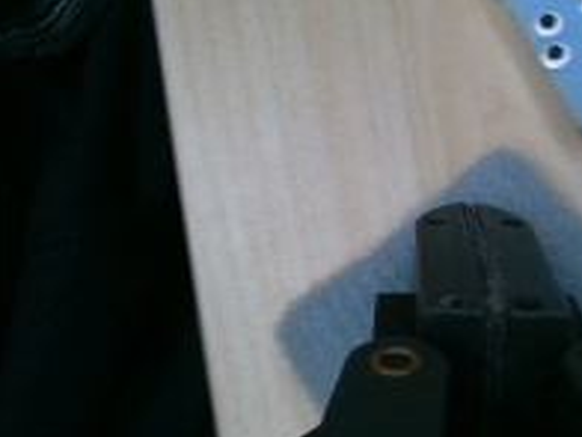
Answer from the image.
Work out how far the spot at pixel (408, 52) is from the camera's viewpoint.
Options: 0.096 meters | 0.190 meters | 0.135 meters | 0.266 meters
0.135 meters
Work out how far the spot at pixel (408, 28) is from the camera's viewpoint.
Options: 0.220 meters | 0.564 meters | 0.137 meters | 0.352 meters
0.137 meters
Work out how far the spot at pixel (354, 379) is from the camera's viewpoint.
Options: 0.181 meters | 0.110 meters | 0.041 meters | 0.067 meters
0.067 meters
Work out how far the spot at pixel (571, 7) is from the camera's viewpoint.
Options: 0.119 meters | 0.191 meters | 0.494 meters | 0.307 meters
0.119 meters
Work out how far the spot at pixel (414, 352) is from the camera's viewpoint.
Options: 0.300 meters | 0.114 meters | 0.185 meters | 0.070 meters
0.070 meters
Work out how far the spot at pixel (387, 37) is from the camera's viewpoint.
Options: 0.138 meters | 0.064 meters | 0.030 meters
0.138 meters
